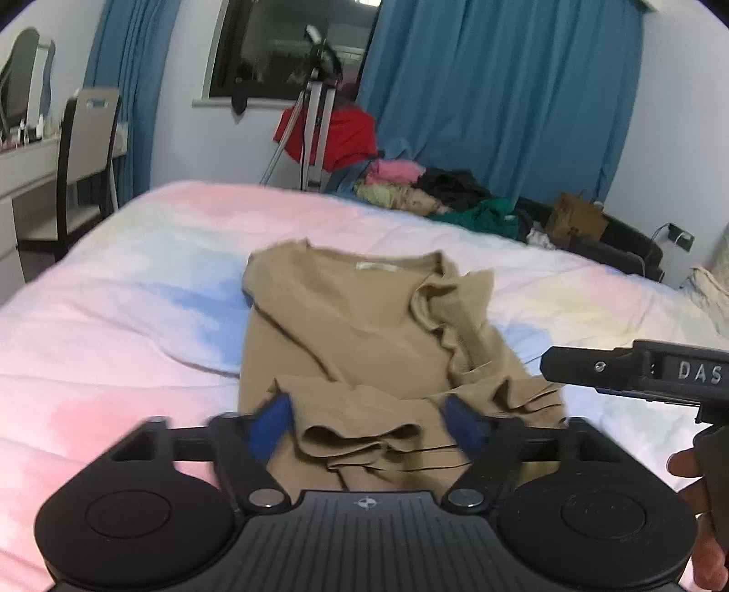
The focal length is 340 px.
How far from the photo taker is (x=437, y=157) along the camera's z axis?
5.091ft

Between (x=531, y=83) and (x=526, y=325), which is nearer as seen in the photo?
(x=526, y=325)

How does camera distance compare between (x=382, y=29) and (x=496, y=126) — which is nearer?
(x=382, y=29)

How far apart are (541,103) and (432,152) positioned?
692 mm

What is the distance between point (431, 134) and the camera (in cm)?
147.4

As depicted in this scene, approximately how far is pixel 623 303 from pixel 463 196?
900 mm

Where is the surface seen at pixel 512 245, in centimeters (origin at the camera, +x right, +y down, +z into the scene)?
(31.5, -15.0, 66.8)

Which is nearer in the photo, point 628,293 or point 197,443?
point 197,443

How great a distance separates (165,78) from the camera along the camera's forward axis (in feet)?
3.925

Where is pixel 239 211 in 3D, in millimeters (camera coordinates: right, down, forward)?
(-199, -164, 492)

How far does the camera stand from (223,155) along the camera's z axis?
1.476 meters

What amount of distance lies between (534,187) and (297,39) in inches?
59.69

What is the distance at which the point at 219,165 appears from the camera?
149.9 centimetres

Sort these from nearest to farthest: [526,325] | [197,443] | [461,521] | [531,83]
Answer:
[461,521], [197,443], [526,325], [531,83]

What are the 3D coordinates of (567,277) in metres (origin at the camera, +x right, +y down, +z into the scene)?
(0.412, -0.077, 0.601)

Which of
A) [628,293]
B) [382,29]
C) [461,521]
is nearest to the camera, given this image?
[461,521]

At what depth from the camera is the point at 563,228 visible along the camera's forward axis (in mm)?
1496

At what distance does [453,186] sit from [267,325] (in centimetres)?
129.6

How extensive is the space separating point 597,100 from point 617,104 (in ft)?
0.549

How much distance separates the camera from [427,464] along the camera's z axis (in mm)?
163

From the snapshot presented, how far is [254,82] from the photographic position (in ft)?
4.504

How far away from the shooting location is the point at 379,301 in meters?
0.324

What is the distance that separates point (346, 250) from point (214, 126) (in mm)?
1468
